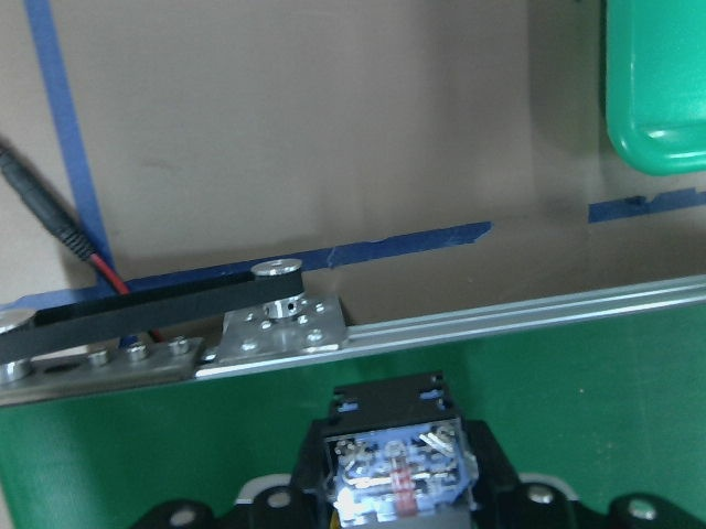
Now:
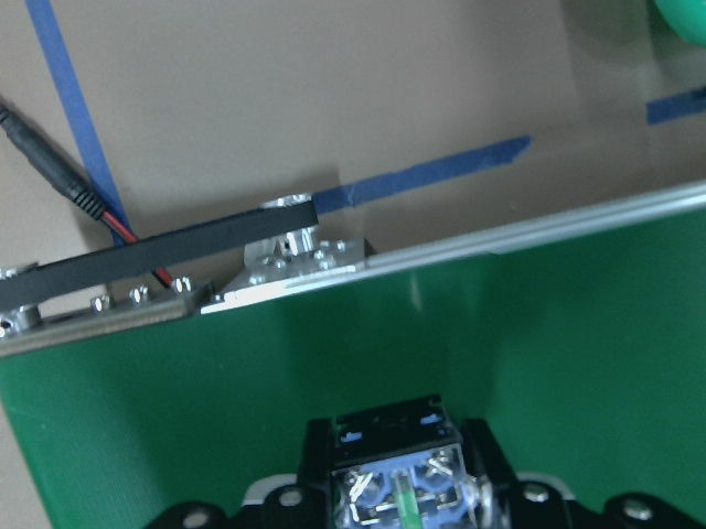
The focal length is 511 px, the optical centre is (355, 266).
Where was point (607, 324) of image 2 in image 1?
[544, 406]
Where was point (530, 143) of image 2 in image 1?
[490, 228]
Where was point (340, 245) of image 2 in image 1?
[318, 306]
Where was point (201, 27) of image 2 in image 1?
[206, 92]
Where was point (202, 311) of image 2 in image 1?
[198, 374]
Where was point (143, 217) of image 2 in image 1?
[130, 260]
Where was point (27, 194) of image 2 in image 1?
[12, 228]
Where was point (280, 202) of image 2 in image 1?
[272, 272]
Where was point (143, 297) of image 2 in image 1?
[140, 354]
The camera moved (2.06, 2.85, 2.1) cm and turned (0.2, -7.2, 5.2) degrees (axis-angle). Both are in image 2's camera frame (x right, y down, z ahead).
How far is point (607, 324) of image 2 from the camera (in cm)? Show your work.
Match in image 1: (544, 406)
Lens distortion: small
With the camera's turn undone = (544, 406) rotated by (-0.2, 7.2, -5.2) degrees = (634, 394)
Disparity in y = 394 − 324 = 70 px
Pixels from centre = 394 − 266 = 128 px
Depth = (focal length × move down − pixels from centre × move ahead) ÷ disparity = (511 × 2.85 − 128 × 2.1) ÷ 70 = (1456.35 − 268.8) ÷ 70 = 1187.55 ÷ 70 = 17.0 cm
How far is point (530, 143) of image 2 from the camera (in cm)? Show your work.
Match in image 1: (490, 228)
Lens distortion: small
With the camera's turn undone = (490, 228) rotated by (-0.2, 7.2, -5.2) degrees = (557, 213)
Disparity in y = 213 − 143 = 70 px
Pixels from centre = 213 − 266 = -53 px
Depth = (focal length × move down − pixels from centre × move ahead) ÷ disparity = (511 × 2.85 − (-53) × 2.1) ÷ 70 = (1456.35 − (-111.3)) ÷ 70 = 1567.65 ÷ 70 = 22.4 cm
